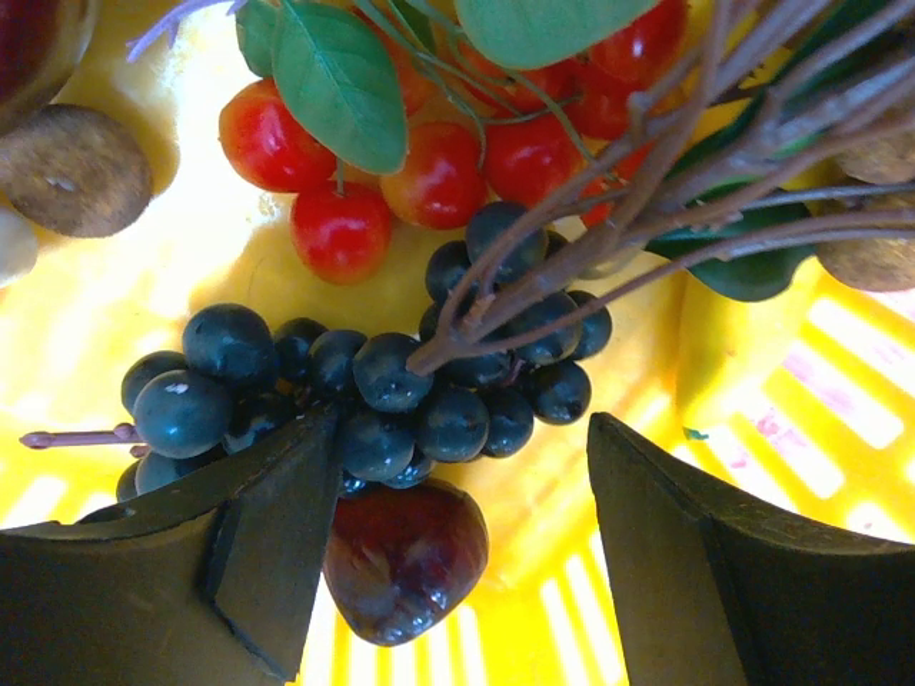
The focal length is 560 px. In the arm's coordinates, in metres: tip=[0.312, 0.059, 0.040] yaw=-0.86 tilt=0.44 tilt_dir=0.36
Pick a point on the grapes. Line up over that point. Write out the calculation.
Grapes: at (386, 372)
Spot straight below the gripper: (463, 417)
Offset right in the picture ≈ -0.020 m
Offset up in the picture ≈ 0.025 m
Picture right, in the arm's axes = (cos(yaw), sin(yaw)) = (cos(-0.86), sin(-0.86)) = (0.652, -0.758)
Picture up, in the arm's axes = (-sin(yaw), cos(yaw)) = (0.758, 0.652)
Move = offset right · picture right + offset up · picture up = -0.020 · (0.652, -0.758) + 0.025 · (0.758, 0.652) = (0.006, 0.031) m
Goal = tip + move = (0.312, 0.059) + (0.006, 0.031) = (0.318, 0.090) m
Distance to move = √(0.006² + 0.031²) = 0.032 m
Already lined up (within 0.02 m)? 0.032 ≥ 0.02, so no
